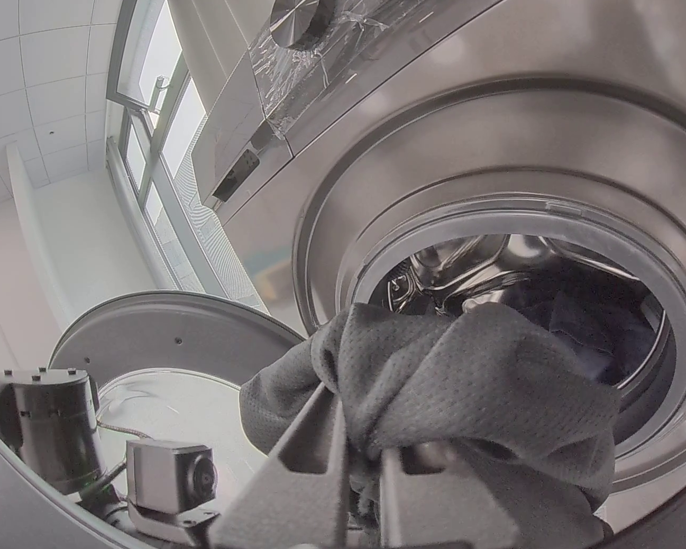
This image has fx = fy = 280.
Quick one: depth of the point at (156, 49) (centimeters)?
Answer: 152.7
Quick one: depth of the point at (379, 228) (centimeters)?
Answer: 21.6
Quick one: depth of the point at (412, 138) (centimeters)?
Answer: 15.9
Quick one: depth of the point at (138, 259) (centimeters)?
Answer: 311.7
Quick one: depth of the point at (484, 168) (centimeters)?
Answer: 14.5
Quick one: depth of the point at (270, 236) (centimeters)?
Answer: 30.0
What's the depth to the point at (298, 212) (centimeters)?
Answer: 25.0
Please estimate how far the point at (412, 138) lies from the point at (484, 168). (in centimeters)
Answer: 5.0
